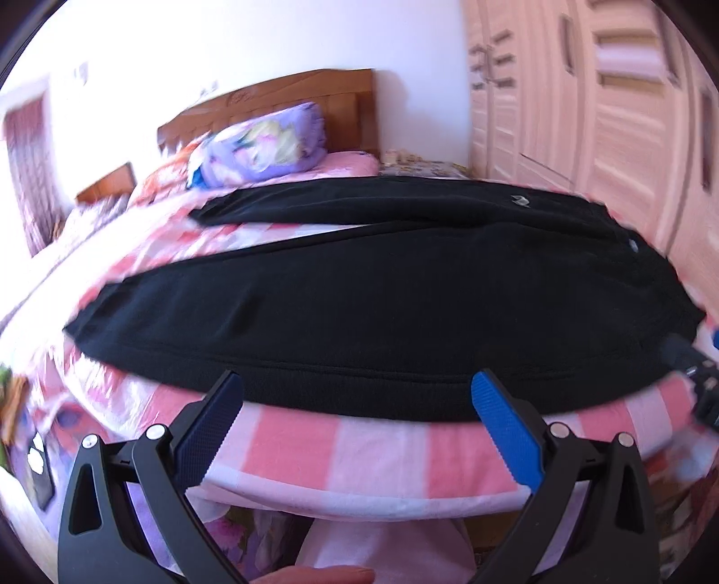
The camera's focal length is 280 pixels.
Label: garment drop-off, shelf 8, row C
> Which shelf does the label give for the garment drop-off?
The label gives shelf 8.
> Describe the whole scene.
A black garment is spread out on a bed with a pink and white checked cover. Behind it are a wooden headboard and a purple floral bundle or pillow, with light wood cabinets on the right and a curtain on the left. Two dark gripper fingers with blue pads reach in from the bottom.
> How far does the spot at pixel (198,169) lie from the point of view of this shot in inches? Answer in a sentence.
The camera depth at the spot at pixel (198,169) is 44.4 inches.
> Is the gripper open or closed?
It is open.
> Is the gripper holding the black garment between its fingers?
No, there is nothing gripped between the fingers.
